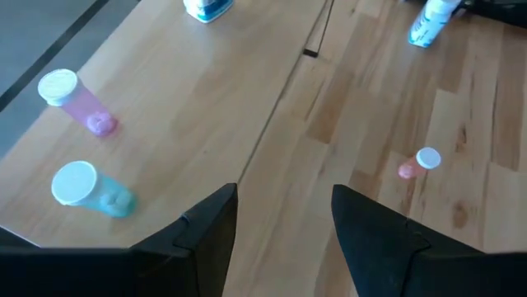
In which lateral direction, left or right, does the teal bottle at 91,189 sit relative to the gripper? left
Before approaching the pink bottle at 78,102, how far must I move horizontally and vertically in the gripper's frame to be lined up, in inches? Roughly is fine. left 6 inches, then up 1 inch
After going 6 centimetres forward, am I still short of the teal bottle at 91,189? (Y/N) N
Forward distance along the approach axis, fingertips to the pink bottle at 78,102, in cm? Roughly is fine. 10 centimetres
